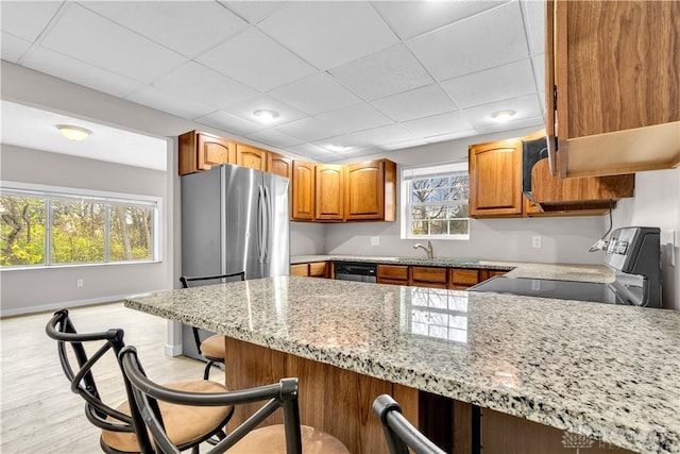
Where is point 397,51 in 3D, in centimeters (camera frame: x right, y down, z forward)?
(37, -113, 215)

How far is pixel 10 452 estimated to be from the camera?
1.75 m

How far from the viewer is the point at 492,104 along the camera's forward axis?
2.92 meters

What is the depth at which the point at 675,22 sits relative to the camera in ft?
2.07

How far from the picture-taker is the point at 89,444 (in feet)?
5.99

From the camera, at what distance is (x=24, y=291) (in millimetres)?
4875

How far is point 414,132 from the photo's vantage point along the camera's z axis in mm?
3703

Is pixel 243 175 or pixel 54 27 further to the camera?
pixel 243 175

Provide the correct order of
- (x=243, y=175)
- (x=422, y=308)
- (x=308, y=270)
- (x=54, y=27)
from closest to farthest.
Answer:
(x=422, y=308) → (x=54, y=27) → (x=243, y=175) → (x=308, y=270)

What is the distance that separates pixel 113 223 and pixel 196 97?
14.4ft

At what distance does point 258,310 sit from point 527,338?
2.45 feet

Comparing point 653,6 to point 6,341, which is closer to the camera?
point 653,6

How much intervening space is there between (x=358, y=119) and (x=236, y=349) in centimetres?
267

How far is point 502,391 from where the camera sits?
515mm

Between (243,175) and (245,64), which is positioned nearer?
(245,64)

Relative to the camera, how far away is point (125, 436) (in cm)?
95

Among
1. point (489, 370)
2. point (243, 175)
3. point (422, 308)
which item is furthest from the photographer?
point (243, 175)

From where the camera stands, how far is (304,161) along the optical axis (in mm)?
4457

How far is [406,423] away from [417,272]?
3182 mm

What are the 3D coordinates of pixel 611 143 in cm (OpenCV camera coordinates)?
(65, -20, 80)

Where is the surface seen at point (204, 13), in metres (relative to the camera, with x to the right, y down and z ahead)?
(-0.73, -1.15, 1.79)

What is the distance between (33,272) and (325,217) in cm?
449

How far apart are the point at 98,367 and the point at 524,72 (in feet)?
13.6
